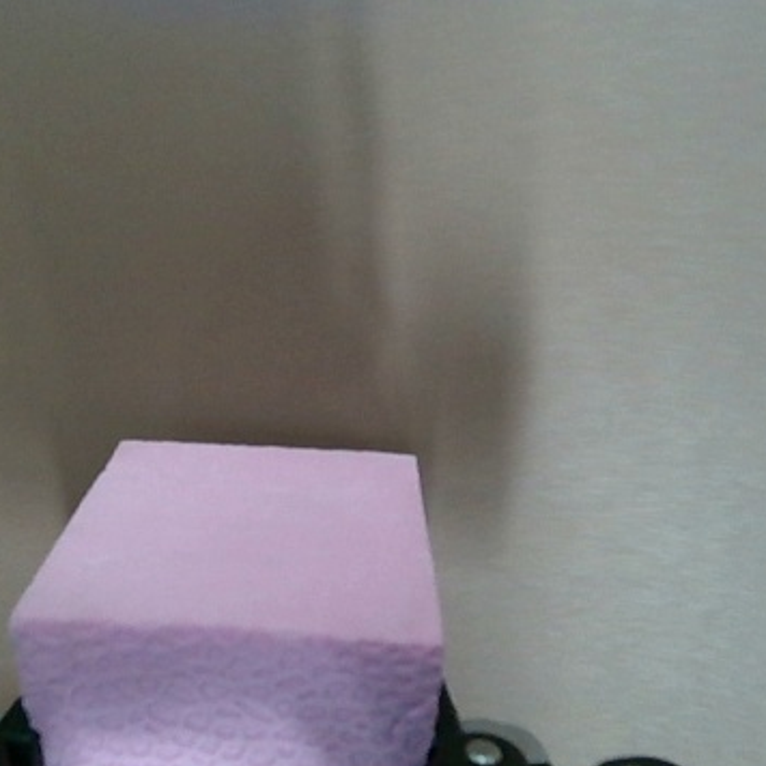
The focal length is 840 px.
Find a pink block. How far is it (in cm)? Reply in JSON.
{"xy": [231, 635], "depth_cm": 10.9}
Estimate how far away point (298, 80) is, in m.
0.154
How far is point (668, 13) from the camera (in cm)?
14.1
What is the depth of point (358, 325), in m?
0.164
